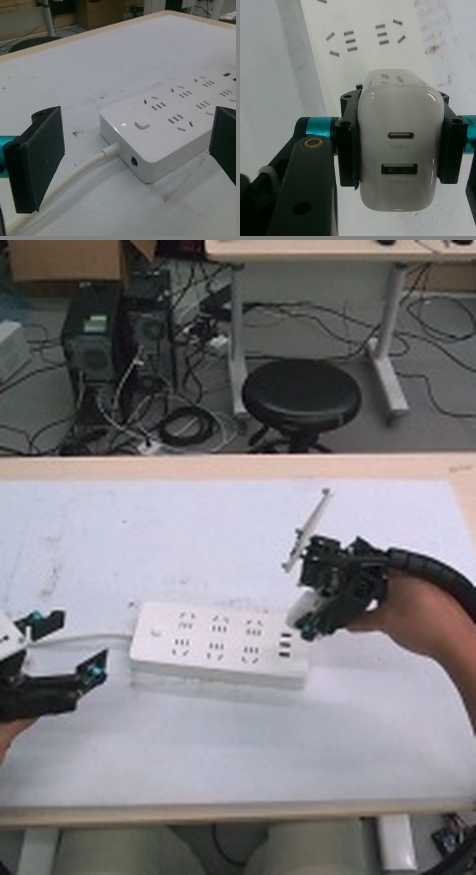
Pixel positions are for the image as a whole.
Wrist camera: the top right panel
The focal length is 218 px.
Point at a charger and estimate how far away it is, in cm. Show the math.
Pixel: (399, 144)
Opposite edges: (361, 140), (439, 140)
Apparent size = 439 − 361 = 78 px
Physical size ≈ 3.2 cm
Distance = focal length × physical size / apparent size = 218 × 3.2 / 78 = 8.9 cm
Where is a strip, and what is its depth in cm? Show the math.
Pixel: (363, 39)
Opposite edges: (314, 59), (420, 34)
Apparent size = √((420 − 314)² + (59 − 34)²) = 109 px
Physical size ≈ 8.5 cm
Distance = focal length × physical size / apparent size = 218 × 8.5 / 109 = 17.0 cm
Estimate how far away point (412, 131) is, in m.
0.09
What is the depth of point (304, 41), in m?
0.20
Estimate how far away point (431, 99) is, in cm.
8.3
